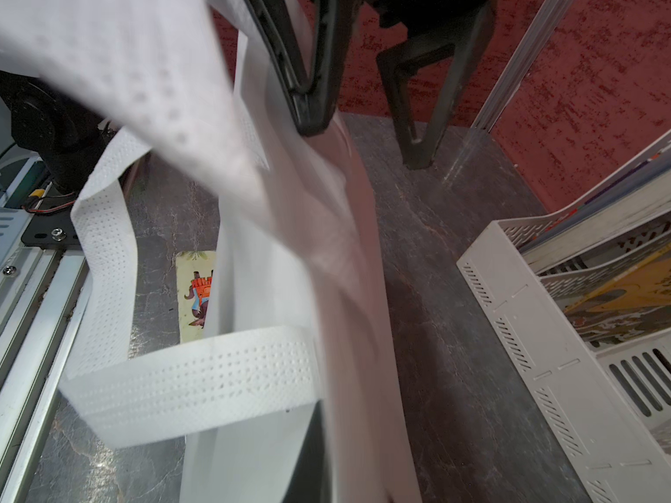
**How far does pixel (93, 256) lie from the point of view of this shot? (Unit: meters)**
It's roughly 0.167 m from the lens.

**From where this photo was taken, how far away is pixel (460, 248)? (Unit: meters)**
The depth is 0.458 m.

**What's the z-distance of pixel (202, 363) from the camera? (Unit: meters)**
Approximately 0.086 m.

